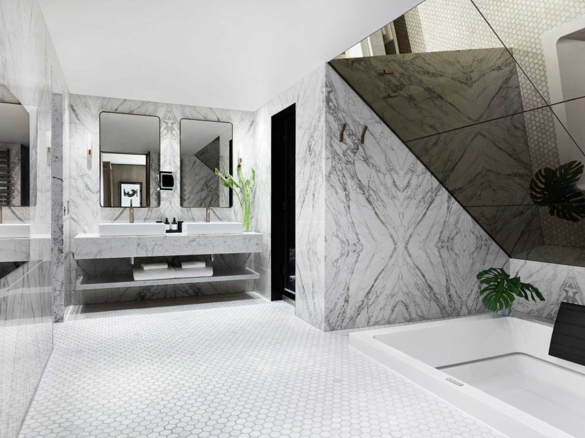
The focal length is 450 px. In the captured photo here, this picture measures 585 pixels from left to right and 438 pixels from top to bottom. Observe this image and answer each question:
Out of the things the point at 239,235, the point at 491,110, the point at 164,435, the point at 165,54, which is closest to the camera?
the point at 164,435

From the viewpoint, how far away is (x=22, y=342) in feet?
6.62

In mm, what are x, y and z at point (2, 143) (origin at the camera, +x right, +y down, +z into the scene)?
(-1035, -271, 1646)

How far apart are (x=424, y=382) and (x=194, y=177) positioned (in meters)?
3.34

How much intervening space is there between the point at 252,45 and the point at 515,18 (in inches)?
67.8

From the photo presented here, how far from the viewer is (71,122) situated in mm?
4455

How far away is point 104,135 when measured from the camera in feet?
15.0

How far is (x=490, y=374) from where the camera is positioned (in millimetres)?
3154

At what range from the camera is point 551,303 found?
146 inches

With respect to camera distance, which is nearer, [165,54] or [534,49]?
[534,49]

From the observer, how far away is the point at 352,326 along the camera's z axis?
3.61m

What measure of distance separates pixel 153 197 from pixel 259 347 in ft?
7.59

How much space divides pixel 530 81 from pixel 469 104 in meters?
0.51

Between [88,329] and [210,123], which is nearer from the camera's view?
[88,329]

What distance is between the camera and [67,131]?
410 centimetres

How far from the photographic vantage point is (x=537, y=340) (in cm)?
316

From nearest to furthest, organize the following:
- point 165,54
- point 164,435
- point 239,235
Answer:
point 164,435
point 165,54
point 239,235

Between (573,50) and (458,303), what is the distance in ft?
8.29

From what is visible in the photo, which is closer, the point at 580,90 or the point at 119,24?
the point at 580,90

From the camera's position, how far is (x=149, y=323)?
3801mm

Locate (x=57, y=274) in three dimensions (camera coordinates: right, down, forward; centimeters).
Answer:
(-190, 45, 372)

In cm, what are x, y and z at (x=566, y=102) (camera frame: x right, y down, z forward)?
(139, -59, 227)

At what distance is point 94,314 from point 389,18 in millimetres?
3441
